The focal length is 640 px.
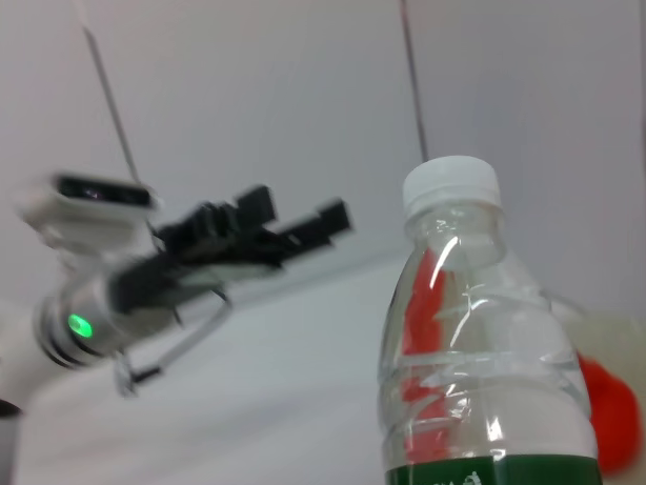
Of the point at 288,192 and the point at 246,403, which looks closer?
the point at 246,403

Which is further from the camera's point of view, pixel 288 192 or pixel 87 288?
pixel 288 192

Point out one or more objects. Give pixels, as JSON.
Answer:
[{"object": "bottle", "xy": [484, 362]}]

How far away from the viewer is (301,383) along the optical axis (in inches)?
26.40

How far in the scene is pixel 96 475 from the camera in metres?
0.586

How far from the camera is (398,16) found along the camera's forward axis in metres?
0.871

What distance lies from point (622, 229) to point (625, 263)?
1.35 inches

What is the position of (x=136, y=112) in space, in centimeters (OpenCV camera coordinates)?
(-22.6, -15.8, 78.2)

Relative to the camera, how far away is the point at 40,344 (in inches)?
18.72

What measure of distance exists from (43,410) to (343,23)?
0.597 meters

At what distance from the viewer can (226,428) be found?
61.8 centimetres

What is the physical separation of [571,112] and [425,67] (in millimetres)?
284

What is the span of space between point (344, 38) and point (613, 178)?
16.17 inches

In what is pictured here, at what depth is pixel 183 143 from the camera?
0.810 metres

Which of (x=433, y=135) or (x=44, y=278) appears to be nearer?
(x=44, y=278)

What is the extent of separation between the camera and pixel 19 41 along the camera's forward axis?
724 millimetres

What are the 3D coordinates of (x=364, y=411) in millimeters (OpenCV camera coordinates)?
(39, 160, 600)

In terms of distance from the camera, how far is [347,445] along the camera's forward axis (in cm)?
55.7
